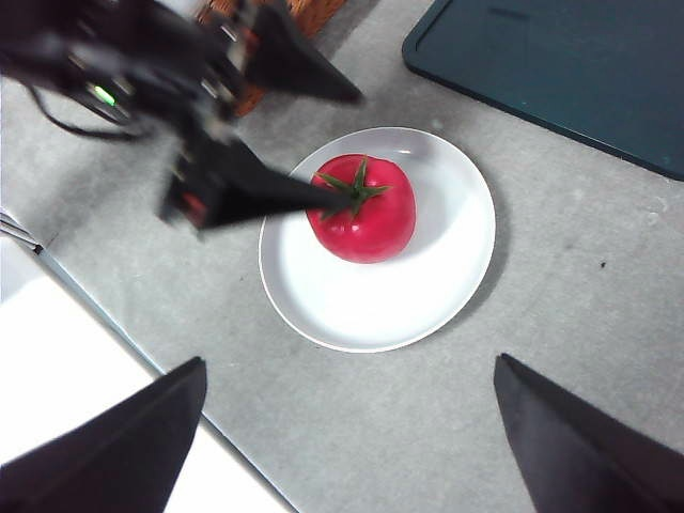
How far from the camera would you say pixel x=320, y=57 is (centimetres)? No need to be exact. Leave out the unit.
29

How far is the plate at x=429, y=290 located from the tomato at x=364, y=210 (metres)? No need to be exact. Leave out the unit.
0.08

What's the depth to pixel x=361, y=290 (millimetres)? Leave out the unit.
368

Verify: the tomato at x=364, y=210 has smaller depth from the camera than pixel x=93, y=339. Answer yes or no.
Yes

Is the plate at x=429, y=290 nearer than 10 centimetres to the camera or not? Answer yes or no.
No

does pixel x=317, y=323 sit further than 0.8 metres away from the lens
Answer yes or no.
No

